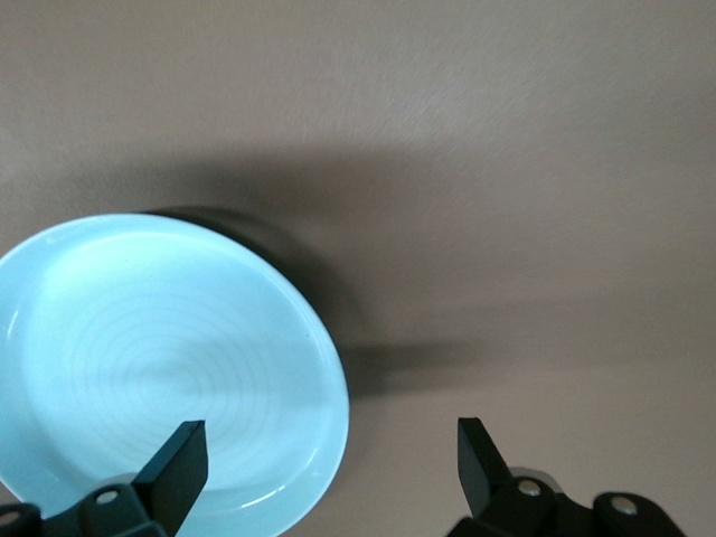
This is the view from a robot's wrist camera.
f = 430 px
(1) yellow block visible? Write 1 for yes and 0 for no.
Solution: 0
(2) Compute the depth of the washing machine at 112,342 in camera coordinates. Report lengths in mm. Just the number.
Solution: washing machine not visible
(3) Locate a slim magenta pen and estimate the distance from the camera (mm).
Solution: slim magenta pen not visible
